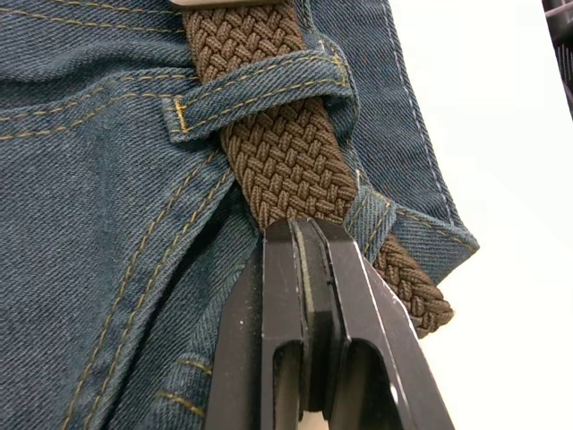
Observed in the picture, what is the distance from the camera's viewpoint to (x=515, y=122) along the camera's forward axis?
0.16 meters

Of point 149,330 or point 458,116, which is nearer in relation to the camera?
point 149,330

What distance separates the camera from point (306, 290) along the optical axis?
0.209ft

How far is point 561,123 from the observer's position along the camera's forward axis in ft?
0.55

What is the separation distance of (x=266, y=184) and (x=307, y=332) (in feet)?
0.14

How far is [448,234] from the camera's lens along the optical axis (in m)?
0.10

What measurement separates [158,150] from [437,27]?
0.14 meters

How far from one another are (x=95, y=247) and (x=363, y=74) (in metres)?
0.10

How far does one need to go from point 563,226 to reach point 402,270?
10.9 centimetres

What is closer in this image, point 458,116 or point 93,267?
point 93,267

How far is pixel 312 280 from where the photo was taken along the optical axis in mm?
66

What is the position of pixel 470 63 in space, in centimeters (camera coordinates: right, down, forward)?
(8.5, -6.9, 15.9)

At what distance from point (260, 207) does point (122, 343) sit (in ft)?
0.15

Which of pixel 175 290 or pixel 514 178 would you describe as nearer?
pixel 175 290

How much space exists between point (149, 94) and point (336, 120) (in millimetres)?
53

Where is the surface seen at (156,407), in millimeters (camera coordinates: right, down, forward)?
(-24, 36, 66)

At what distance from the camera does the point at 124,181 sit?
89 millimetres

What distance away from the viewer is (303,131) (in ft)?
0.31

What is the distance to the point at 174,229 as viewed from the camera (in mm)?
87

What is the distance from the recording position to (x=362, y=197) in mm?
97

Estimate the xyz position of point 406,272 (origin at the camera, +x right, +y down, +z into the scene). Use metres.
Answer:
(0.032, 0.015, 0.092)
